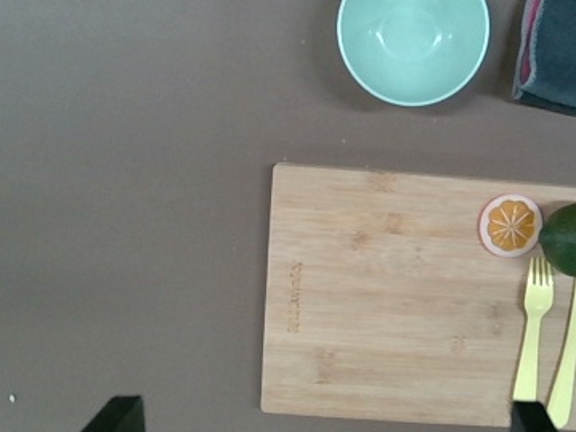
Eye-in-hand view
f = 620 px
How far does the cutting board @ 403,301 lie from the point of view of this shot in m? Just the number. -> 0.567
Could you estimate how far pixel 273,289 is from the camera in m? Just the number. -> 0.579
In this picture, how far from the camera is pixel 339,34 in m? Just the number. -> 0.493
